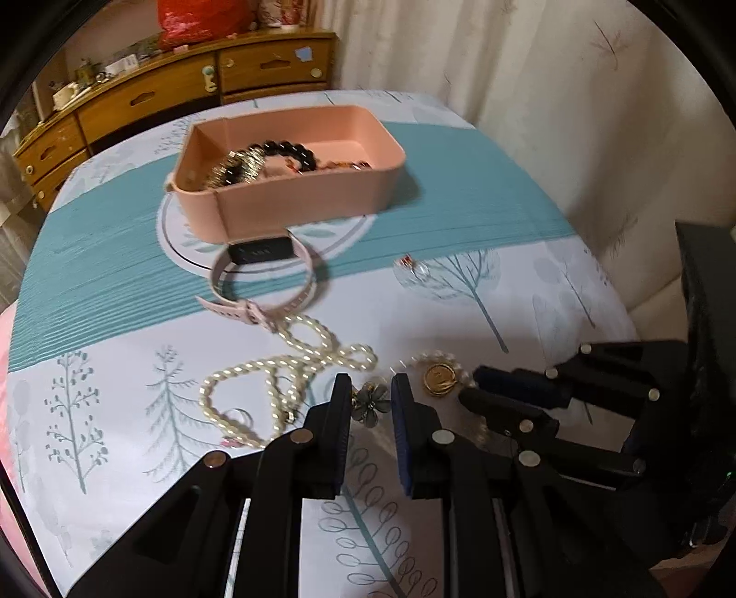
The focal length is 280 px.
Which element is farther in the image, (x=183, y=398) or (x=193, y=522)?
(x=183, y=398)

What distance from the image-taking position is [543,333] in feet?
0.620

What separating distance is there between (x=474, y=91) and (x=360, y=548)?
22.66 inches

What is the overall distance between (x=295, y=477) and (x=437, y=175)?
285 mm

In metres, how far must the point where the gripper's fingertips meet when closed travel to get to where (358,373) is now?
0.026

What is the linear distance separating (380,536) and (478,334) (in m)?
0.139

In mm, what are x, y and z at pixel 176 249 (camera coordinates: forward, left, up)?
(177, 144, 48)

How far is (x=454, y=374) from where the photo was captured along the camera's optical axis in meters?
0.161

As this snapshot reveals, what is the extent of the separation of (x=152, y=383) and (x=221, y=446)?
0.059m

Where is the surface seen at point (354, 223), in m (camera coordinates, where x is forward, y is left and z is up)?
(0.209, 0.009, 0.068)

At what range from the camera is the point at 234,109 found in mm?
295

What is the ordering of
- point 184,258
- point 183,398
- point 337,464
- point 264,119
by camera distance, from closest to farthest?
point 337,464 < point 183,398 < point 184,258 < point 264,119

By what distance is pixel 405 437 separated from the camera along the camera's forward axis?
0.273 ft

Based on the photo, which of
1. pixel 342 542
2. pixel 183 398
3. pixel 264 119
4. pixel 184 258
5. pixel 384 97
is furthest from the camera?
pixel 384 97

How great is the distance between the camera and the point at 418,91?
1.481 ft

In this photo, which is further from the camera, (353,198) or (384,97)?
(384,97)

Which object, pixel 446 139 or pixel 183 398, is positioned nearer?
pixel 183 398

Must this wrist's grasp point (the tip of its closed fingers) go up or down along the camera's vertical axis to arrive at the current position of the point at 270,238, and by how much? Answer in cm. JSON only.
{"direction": "up", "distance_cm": 8.0}

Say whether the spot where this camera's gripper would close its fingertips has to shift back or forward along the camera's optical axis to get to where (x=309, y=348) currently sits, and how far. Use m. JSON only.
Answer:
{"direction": "forward", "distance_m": 0.027}

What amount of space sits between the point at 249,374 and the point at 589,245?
0.388 m

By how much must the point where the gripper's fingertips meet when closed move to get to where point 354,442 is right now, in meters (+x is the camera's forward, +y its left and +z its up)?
(0.007, 0.006, -0.034)

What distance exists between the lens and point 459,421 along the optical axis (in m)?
0.150

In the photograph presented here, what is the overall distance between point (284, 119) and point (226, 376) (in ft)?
0.777

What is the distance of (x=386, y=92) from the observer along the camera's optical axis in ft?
1.248

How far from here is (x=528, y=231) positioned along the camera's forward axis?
245mm

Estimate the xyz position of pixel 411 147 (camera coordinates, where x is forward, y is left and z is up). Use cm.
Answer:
(28.3, -5.2, 18.9)

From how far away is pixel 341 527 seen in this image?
11.5 cm
